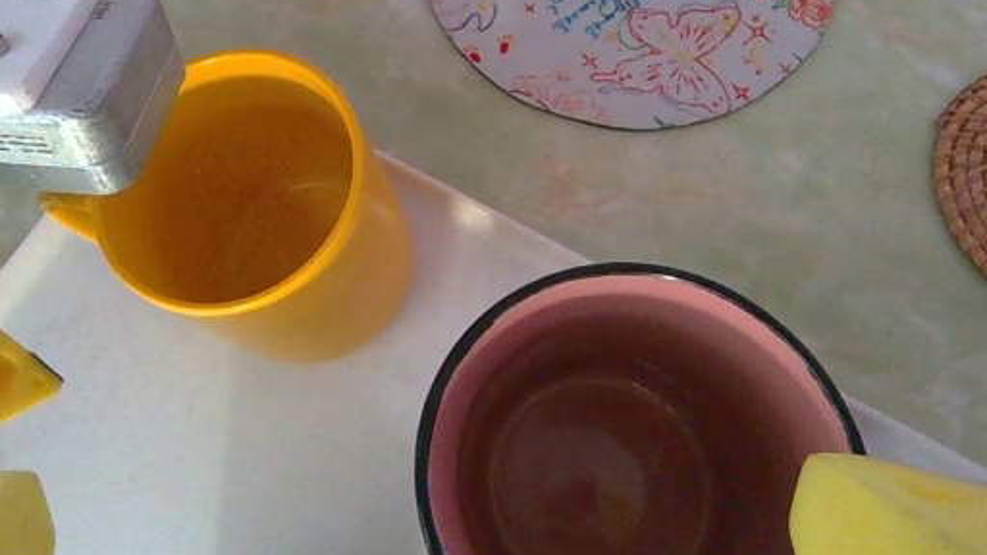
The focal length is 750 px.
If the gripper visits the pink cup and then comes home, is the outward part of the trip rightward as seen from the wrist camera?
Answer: yes
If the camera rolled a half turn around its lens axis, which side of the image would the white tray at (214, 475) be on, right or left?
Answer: right
